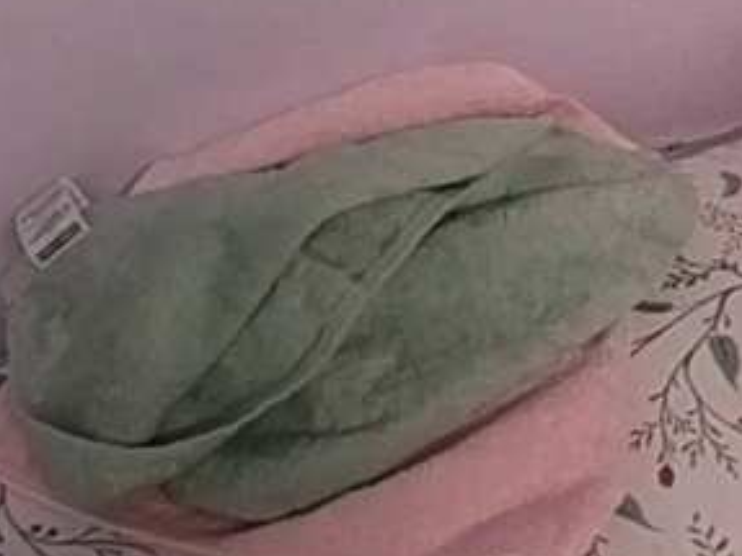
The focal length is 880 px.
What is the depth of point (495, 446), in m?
0.31
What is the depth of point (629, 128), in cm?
46.6
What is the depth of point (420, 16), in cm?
37.0
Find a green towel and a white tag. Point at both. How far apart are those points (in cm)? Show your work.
Green towel: at (257, 340), depth ~ 31.8 cm
White tag: at (50, 221), depth ~ 32.9 cm
Gap across the image ~ 9.4 cm
Depth gap = 32.9 - 31.8 = 1.1 cm
Distance = sqrt(gap across the image**2 + depth gap**2) = sqrt(9.4**2 + 1.1**2) = 9.5 cm
